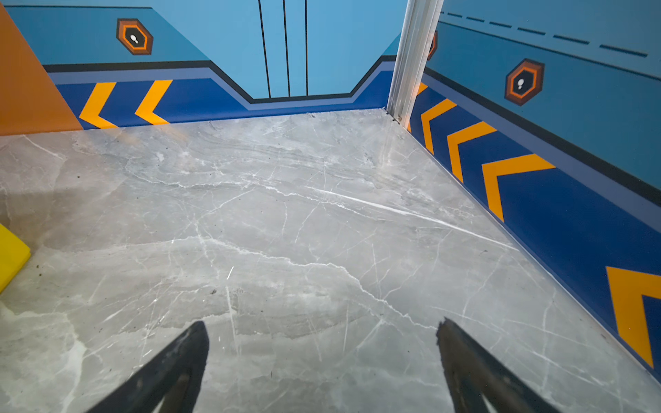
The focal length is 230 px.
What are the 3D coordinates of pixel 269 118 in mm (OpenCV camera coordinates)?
(-100, -144, 418)

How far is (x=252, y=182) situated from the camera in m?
0.292

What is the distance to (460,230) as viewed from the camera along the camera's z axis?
0.815 ft

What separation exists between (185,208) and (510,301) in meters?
0.325

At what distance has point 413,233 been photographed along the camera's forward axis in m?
0.243

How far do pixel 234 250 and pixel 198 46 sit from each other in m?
0.339

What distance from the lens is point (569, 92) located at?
233 mm

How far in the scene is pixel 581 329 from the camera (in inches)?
7.08

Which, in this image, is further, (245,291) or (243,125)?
(243,125)

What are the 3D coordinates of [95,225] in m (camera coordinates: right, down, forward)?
(-0.233, 0.021, 0.236)

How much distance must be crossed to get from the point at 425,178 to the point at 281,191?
0.191 m

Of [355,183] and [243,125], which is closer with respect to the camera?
[355,183]

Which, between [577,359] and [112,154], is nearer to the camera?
[577,359]

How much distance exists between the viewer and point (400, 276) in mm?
208

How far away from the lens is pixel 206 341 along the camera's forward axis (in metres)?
0.096

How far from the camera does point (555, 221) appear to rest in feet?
0.855

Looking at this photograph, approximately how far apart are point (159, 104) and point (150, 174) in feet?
0.612
